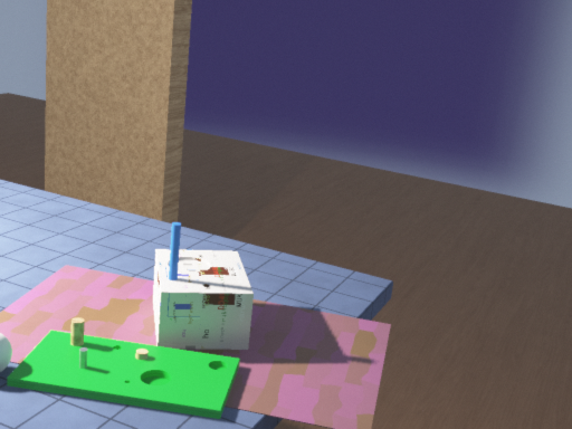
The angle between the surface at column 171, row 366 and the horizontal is 1°.
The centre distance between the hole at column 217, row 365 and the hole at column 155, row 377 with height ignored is 6.8 centimetres.
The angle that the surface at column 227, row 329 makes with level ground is 90°.
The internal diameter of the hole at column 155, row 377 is 3.0 centimetres.
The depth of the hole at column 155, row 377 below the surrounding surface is 0.8 centimetres.
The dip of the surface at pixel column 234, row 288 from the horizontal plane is 2°.
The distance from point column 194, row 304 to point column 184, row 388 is 10.6 centimetres.
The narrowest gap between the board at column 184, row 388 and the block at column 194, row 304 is 0.9 centimetres.
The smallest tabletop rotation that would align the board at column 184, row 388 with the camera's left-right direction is 7°.
